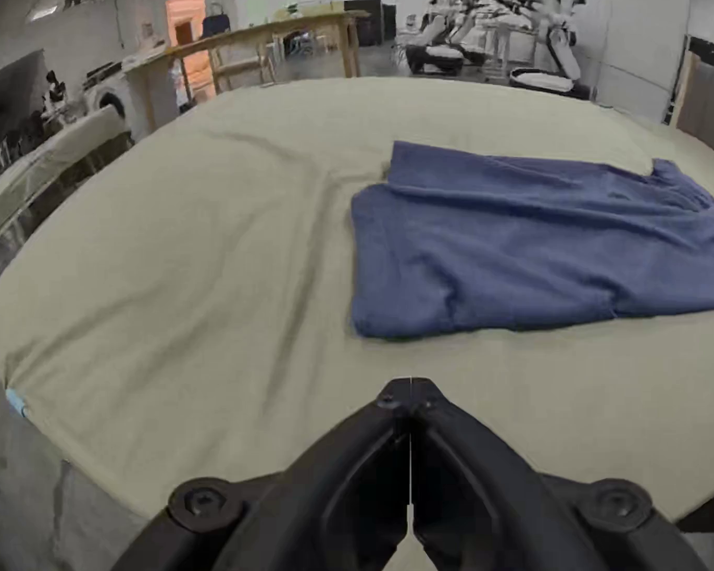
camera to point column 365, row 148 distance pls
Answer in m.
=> 0.416 meters or so.
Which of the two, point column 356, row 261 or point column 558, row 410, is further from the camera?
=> Point column 356, row 261 lies farther out.
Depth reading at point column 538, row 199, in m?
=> I'd say 0.277 meters.
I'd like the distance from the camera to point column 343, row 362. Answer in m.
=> About 0.193 meters.
